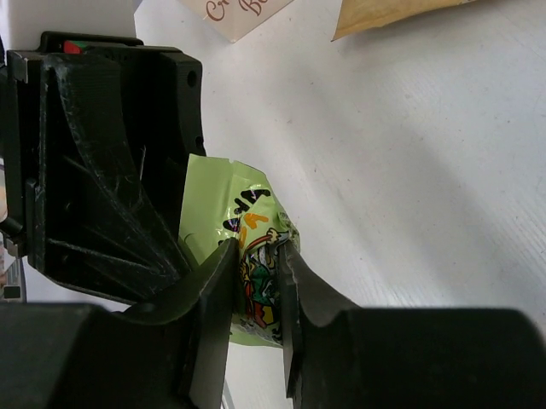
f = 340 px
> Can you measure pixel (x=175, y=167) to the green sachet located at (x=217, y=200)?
In the real scene, pixel (x=175, y=167) and the green sachet located at (x=217, y=200) are separated by 1.4 in, point to point.
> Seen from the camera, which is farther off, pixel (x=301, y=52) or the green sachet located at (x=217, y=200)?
Of pixel (x=301, y=52) and the green sachet located at (x=217, y=200), the one with the larger depth is pixel (x=301, y=52).
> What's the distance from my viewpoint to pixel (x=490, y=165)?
The scene depth at pixel (x=490, y=165) is 9.3 in.
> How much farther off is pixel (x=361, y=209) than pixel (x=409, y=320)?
The depth gap between pixel (x=409, y=320) and the farther pixel (x=361, y=209) is 10.2 in.
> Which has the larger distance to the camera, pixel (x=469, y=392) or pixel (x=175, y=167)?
Comparing how far pixel (x=469, y=392) and pixel (x=175, y=167) are from the camera, the farther is pixel (x=175, y=167).
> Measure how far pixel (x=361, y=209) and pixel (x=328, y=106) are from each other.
The actual distance between pixel (x=361, y=209) and pixel (x=328, y=106) is close to 4.4 in.
